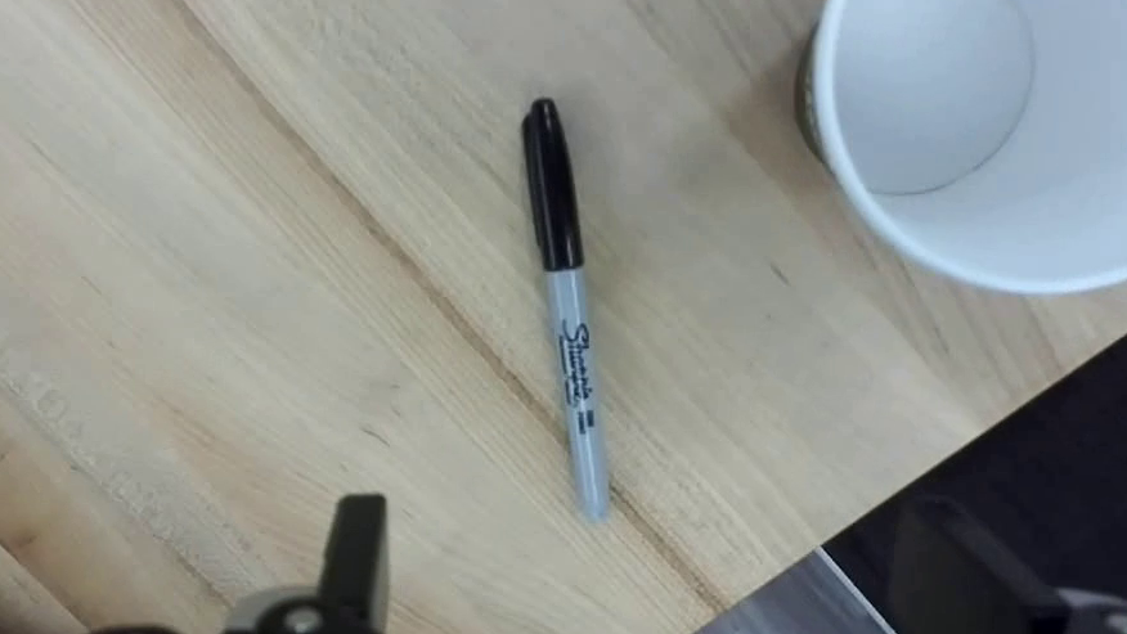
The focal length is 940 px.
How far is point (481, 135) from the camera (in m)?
0.296
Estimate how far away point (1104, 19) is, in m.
0.224
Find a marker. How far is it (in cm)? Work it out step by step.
Position in the image: (544, 136)
Endpoints: (536, 99), (602, 515)
Apparent span = √((602 - 536)² + (515 - 99)²) = 421 px
Physical span ≈ 13.6 cm
Depth = focal length · physical span / apparent span = 940 · 13.6 / 421 = 30.4 cm
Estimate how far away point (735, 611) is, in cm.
126.4
